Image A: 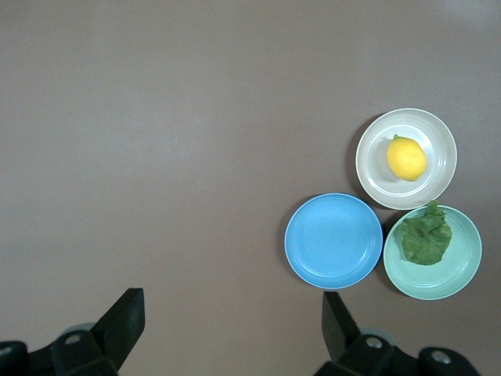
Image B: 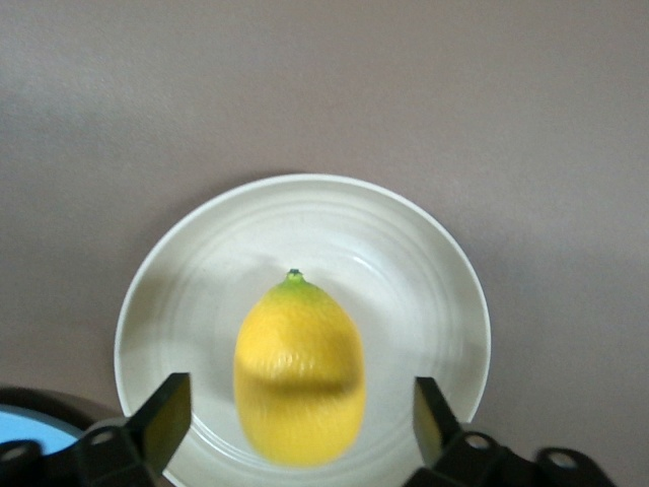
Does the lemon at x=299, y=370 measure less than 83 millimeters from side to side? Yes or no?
yes
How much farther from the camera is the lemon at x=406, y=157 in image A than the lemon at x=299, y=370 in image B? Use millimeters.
386 millimeters
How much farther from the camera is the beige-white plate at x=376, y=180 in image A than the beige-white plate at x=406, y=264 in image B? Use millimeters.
396 millimeters
